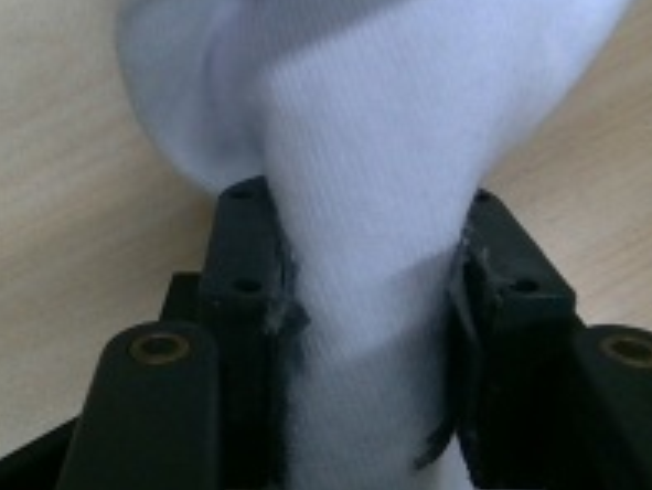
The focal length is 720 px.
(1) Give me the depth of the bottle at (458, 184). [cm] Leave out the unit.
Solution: bottle not found
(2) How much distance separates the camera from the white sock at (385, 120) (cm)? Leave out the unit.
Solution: 8.7
